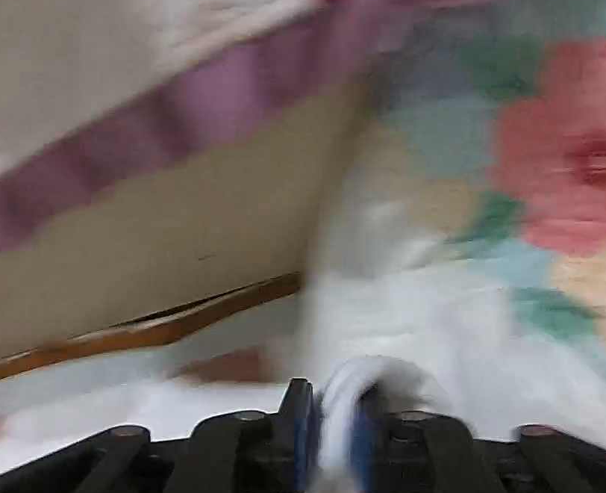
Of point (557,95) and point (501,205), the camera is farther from point (501,205).
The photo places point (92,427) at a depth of 35.6 centimetres.
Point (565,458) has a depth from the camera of 7.7 centimetres.
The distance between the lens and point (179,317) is 41.5 centimetres.
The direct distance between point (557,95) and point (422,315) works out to 16.8 centimetres.
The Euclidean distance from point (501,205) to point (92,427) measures 32.1 centimetres.
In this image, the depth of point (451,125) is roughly 32.2 centimetres.
